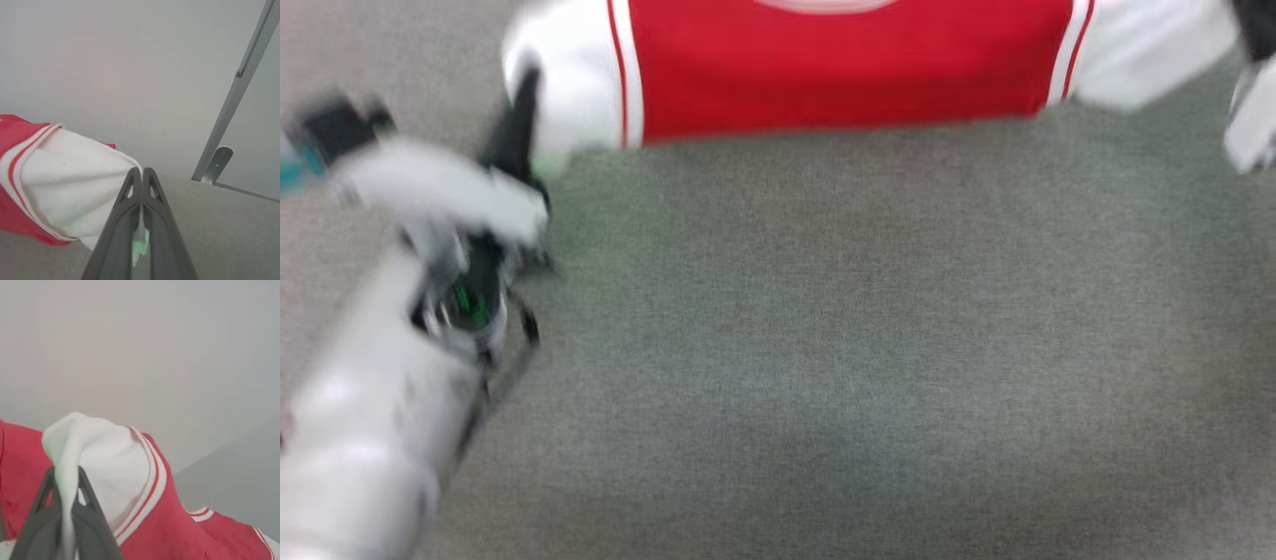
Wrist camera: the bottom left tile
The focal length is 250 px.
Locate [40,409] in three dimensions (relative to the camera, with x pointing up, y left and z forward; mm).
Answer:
(20, 178, 439)

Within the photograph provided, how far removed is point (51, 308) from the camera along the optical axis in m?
0.34

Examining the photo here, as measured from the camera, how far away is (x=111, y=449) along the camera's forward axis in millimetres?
138

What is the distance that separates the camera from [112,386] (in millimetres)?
458

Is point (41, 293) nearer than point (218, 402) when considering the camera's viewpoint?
Yes

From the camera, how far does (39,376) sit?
0.40m

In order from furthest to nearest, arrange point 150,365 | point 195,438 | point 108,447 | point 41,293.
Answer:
point 195,438, point 150,365, point 41,293, point 108,447

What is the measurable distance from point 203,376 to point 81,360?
0.22m

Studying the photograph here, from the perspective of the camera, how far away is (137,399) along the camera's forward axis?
1.612 ft

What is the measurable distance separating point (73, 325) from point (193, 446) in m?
0.38

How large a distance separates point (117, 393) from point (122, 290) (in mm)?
170

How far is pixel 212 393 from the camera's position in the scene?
0.53m

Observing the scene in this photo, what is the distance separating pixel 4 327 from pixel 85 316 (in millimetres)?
120

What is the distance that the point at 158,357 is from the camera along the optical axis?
448 mm

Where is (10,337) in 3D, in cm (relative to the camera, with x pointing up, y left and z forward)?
(12.5, 18.9, 34.7)

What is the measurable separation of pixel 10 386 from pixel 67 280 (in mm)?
186

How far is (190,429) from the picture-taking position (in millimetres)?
577

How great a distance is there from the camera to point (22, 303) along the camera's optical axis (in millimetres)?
327

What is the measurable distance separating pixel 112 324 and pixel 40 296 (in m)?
0.11

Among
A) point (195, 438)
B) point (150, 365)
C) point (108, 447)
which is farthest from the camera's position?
point (195, 438)

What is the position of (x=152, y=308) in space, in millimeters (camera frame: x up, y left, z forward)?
(162, -15, 392)

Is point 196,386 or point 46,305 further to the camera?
point 196,386

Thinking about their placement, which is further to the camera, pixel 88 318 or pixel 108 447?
pixel 88 318
